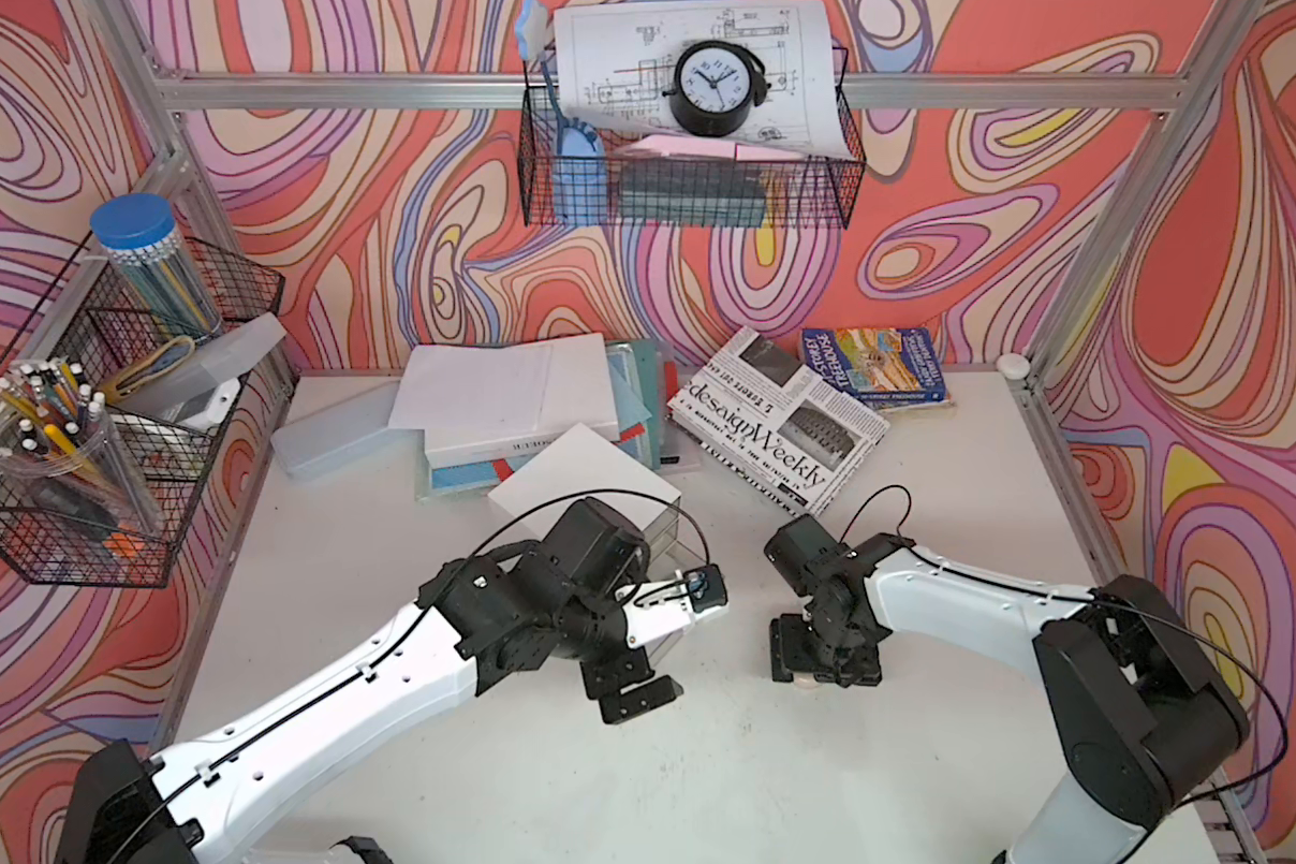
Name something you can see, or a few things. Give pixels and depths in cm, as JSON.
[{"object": "white drawing sheet", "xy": [614, 61], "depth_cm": 85.3}, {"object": "black round clock", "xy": [717, 85], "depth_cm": 81.2}, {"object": "clear cup with pens", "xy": [50, 427], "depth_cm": 57.1}, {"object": "translucent plastic box", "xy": [335, 426], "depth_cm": 114.9}, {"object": "folded newspaper", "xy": [760, 409], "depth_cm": 108.6}, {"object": "white open notebook", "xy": [466, 400], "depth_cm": 111.3}]
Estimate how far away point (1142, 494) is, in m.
1.025
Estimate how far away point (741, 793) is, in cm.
83.9
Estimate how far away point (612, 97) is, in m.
0.851
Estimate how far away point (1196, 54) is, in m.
0.884
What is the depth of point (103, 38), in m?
0.839
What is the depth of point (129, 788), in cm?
41.2
